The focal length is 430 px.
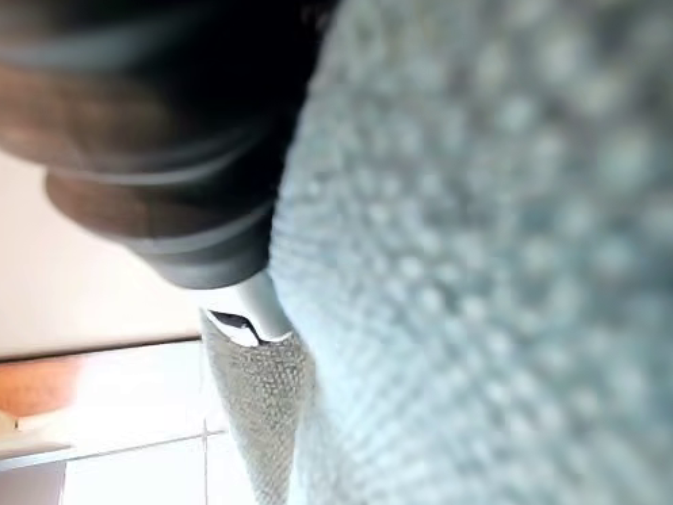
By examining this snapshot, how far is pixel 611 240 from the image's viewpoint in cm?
4.3

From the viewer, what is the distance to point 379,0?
4.1 cm

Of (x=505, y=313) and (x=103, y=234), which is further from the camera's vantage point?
(x=103, y=234)

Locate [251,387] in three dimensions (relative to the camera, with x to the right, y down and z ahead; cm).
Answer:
(-2.5, 4.0, 12.5)

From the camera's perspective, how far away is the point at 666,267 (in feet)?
0.11

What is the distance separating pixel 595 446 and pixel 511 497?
1.6 centimetres

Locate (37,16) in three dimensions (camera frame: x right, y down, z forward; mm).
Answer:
(-32, -25, 44)

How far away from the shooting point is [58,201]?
69 millimetres

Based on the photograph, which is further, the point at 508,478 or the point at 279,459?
the point at 279,459

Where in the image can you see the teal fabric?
(555, 249)

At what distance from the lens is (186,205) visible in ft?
0.22

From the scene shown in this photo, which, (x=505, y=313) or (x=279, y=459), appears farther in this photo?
(x=279, y=459)

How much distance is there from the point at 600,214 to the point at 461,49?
0.83 inches

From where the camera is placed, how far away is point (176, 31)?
0.05m

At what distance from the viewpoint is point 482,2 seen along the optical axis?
0.132 ft

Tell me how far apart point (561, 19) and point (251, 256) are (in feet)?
0.19

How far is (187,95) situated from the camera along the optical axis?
0.179ft

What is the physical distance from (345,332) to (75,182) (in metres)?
0.05
